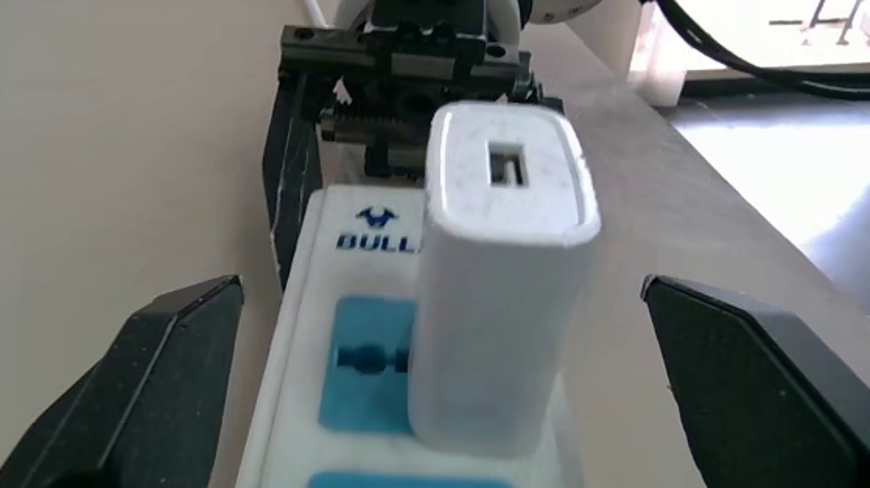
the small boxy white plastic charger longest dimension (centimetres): 6
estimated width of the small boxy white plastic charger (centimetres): 2
